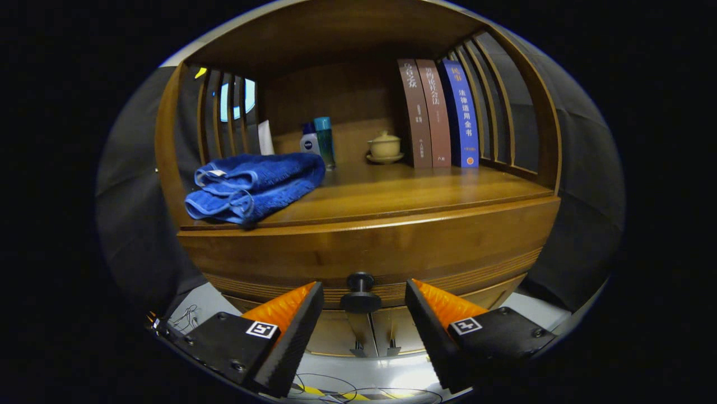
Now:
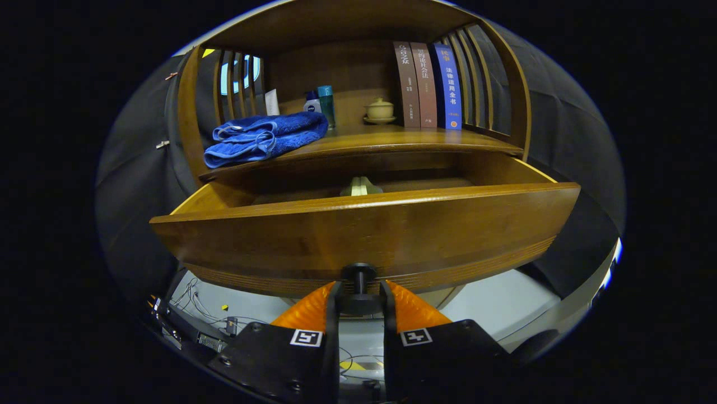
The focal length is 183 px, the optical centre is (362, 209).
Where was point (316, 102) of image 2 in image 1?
[313, 137]
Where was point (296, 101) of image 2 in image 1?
[292, 135]
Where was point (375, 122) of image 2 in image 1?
[379, 161]
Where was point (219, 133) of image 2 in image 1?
[201, 177]
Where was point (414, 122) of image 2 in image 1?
[425, 161]
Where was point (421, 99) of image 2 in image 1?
[433, 131]
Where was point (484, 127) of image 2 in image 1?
[505, 162]
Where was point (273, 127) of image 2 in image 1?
[253, 179]
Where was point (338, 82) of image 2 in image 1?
[337, 112]
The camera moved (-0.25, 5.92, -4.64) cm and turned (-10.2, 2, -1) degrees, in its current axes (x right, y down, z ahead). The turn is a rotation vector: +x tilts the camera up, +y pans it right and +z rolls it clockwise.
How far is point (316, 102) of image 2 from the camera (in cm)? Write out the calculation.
Same point in image 1: (313, 137)
Lens distortion: too large to triangulate
Depth by eye ~ 39.0 cm
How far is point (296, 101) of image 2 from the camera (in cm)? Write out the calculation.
Same point in image 1: (292, 135)
Lens distortion: too large to triangulate
Depth by eye ~ 43.2 cm
